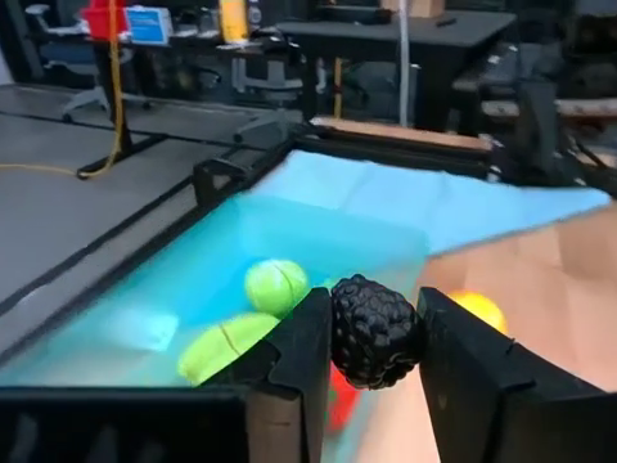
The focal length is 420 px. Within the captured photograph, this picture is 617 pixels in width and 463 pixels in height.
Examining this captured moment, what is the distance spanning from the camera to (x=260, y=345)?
0.07 metres

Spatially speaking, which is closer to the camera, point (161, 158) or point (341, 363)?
point (341, 363)

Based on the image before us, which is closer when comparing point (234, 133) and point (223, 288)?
point (223, 288)

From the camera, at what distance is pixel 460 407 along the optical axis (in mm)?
71

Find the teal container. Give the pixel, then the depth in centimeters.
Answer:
(310,232), 39.4 centimeters

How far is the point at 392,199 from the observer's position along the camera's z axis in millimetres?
532

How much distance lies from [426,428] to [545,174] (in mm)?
429

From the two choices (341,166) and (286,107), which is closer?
(341,166)

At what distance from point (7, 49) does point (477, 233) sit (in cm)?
487.1

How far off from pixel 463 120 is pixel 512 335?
2.155ft

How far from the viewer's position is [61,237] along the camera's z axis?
2042mm

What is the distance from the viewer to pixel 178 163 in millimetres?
2742

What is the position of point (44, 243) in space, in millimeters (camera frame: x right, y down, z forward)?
(-1212, 57, 1993)

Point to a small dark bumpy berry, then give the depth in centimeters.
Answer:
[372, 329], 9.4 centimeters

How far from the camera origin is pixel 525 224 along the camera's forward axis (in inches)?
18.58

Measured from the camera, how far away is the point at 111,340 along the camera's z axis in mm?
311

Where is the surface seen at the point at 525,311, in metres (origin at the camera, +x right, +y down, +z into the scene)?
(0.194, 0.072, 0.357)

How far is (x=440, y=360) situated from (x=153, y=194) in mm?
2474

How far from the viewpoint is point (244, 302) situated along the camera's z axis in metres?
0.38
